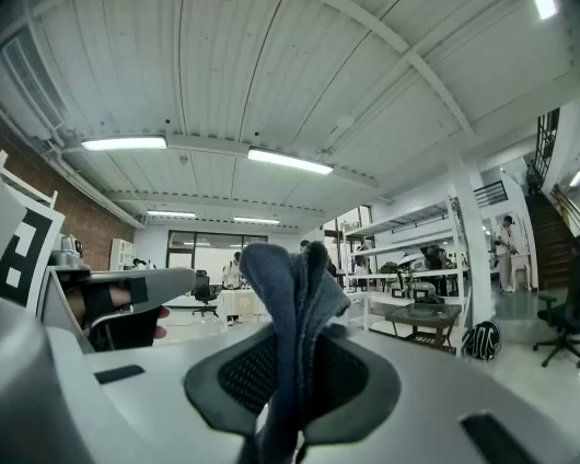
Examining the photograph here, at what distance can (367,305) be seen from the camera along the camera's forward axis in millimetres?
2307

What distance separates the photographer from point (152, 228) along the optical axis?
439.5 centimetres

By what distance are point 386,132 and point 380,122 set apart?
241 mm

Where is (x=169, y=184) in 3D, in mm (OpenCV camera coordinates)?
(-2528, -1018, 2979)

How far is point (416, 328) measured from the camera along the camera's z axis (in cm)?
142.0

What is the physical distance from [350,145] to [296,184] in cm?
140.5

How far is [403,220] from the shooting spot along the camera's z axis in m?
2.315

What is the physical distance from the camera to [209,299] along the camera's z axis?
13.526 feet

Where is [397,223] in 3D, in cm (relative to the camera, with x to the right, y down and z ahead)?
(181.5, -15.5, 247.4)

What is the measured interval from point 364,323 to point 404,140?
2886 millimetres

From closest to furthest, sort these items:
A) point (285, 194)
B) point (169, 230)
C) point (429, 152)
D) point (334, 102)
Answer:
point (334, 102) → point (429, 152) → point (285, 194) → point (169, 230)

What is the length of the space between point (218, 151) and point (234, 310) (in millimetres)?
2528

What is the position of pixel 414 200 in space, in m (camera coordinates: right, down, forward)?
(4.701, -1.242, 5.316)

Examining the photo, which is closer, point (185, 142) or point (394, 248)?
point (185, 142)

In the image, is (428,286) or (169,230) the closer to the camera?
(428,286)

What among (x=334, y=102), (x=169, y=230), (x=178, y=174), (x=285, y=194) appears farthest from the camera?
(x=169, y=230)

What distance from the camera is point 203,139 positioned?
76.28 inches

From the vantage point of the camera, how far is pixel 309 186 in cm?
342.2

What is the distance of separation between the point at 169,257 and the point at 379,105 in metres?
5.937

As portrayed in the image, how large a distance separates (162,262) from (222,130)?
174.80 inches

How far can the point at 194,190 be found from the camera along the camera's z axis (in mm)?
3376

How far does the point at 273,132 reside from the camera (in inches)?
79.27

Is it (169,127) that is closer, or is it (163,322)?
(169,127)
